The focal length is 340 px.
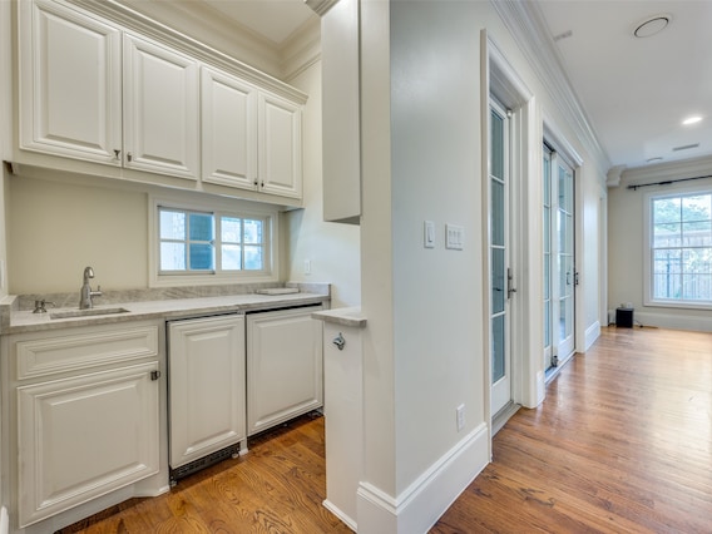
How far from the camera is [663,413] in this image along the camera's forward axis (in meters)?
2.35

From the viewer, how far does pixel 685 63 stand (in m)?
2.68

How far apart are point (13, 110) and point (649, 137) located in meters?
6.13

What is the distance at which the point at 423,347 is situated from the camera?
1381 mm

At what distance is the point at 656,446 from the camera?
1.93m

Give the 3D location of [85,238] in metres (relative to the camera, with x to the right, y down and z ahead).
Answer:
(-1.58, -0.17, 2.03)

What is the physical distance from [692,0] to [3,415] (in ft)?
13.8

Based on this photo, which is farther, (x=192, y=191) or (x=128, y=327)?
(x=192, y=191)

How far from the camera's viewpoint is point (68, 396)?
1.48 metres

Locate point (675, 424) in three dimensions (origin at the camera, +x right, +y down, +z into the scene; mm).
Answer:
(2150, 1058, 2187)

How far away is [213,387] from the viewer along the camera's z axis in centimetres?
191

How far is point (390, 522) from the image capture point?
4.07 ft

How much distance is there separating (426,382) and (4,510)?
5.54 feet

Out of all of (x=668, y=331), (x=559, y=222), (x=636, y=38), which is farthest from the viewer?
(x=668, y=331)

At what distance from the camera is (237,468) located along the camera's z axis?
189cm

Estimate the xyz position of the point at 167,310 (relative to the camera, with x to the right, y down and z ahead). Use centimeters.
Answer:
(-97, 22, 177)

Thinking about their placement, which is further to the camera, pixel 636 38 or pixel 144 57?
pixel 636 38

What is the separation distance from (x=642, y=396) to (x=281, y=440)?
2.84 m

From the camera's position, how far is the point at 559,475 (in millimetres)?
1685

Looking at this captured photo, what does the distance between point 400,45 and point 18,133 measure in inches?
69.1

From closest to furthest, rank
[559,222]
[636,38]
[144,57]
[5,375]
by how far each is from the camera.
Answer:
[5,375]
[144,57]
[636,38]
[559,222]

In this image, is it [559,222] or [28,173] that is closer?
[28,173]

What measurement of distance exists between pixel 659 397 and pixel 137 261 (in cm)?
402
